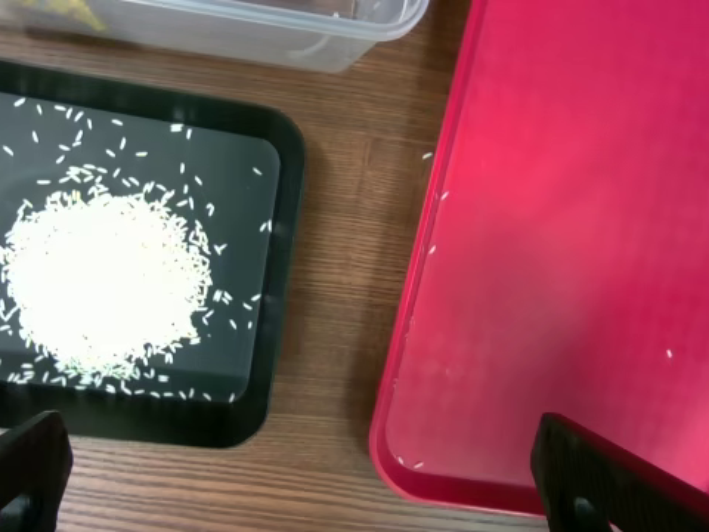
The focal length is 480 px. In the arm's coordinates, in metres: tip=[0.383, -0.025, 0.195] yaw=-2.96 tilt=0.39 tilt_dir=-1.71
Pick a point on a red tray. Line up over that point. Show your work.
Red tray: pixel (591, 280)
Where the gripper would land: (260, 292)
Offset right in the image: about 0.226 m
Offset up in the image: about 0.006 m
Image right, in the arm's axes = (cos(yaw), sin(yaw)) = (cos(-2.96), sin(-2.96)) = (-0.984, -0.181)
Image up, in the arm's axes = (-sin(yaw), cos(yaw)) = (0.181, -0.984)
Move = offset right * image right + offset up * image up = 0.226 * (-0.984, -0.181) + 0.006 * (0.181, -0.984) = (-0.221, -0.047) m
New position = tip + move = (0.383, -0.025) + (-0.221, -0.047) = (0.162, -0.072) m
Length of the move = sqrt((-0.221)^2 + (-0.047)^2) = 0.226 m
Lined up already (within 0.02 m)? 0.226 >= 0.02, so no
